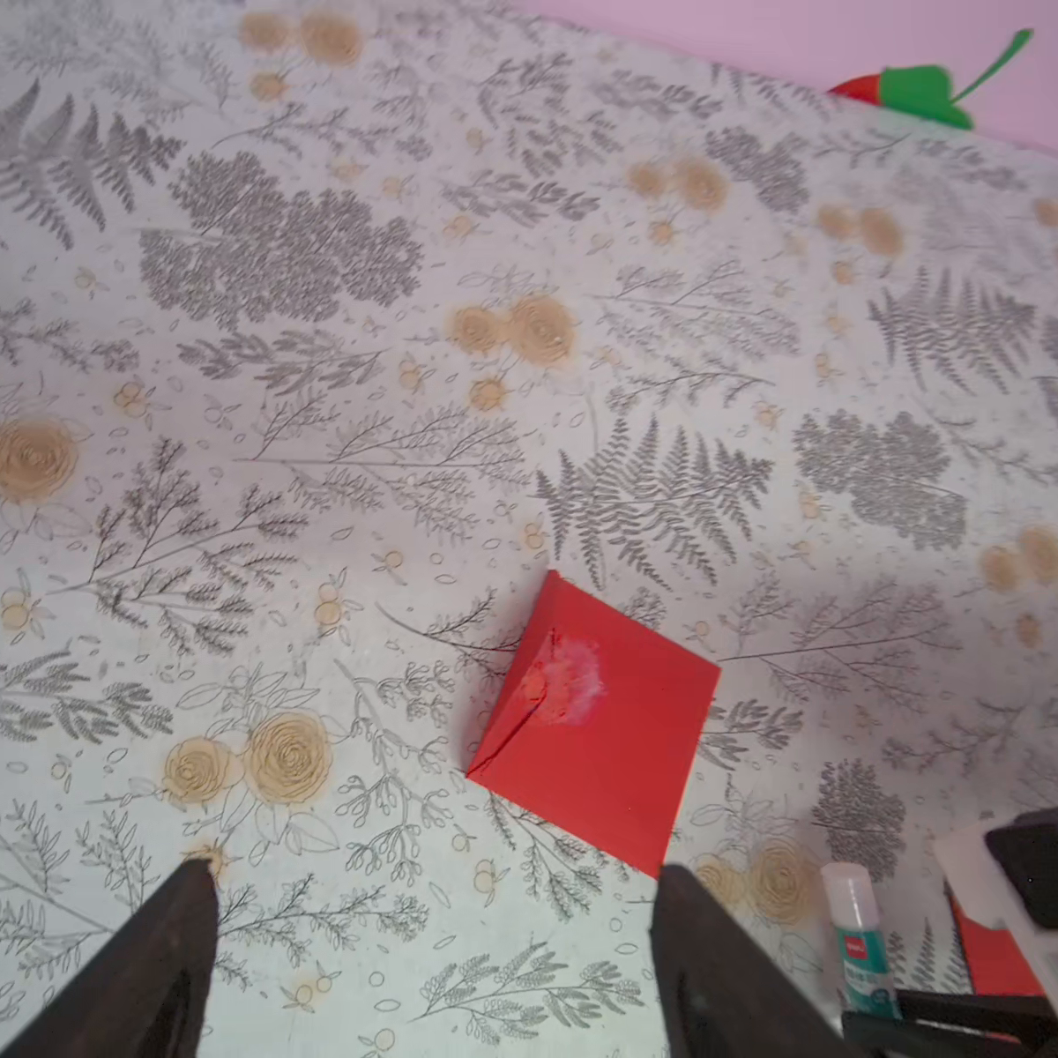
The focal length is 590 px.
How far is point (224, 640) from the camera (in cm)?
27.0
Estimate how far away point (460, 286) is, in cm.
33.5
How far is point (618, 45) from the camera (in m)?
0.401
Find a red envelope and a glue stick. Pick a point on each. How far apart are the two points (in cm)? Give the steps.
Red envelope: at (596, 725), depth ≈ 28.9 cm
Glue stick: at (854, 912), depth ≈ 28.7 cm
Gap across the image ≈ 15.1 cm
Depth gap = 28.9 - 28.7 = 0.2 cm
Straight-line distance = √(gap across the image² + depth gap²) = √(15.1² + 0.2²) = 15.1 cm
